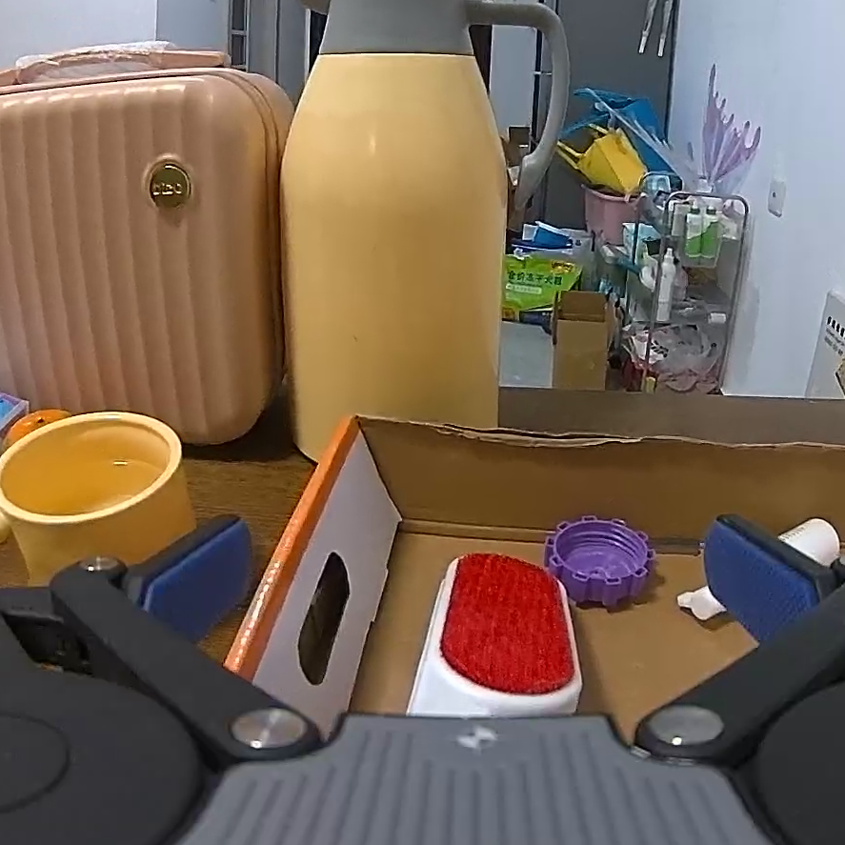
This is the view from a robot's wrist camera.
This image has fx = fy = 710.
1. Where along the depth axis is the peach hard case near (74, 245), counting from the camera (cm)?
36.8 cm
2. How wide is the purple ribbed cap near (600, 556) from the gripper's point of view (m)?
0.053 m
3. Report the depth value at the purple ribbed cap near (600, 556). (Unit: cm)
33.7 cm
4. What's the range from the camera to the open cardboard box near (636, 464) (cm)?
35.4 cm
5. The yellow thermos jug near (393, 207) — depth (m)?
0.375 m
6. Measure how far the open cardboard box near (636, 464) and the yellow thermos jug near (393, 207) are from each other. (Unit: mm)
185 mm
